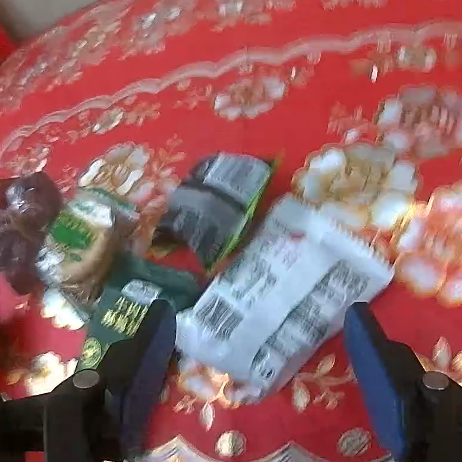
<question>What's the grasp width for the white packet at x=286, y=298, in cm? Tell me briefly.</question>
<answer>Maybe 5.0 cm.</answer>
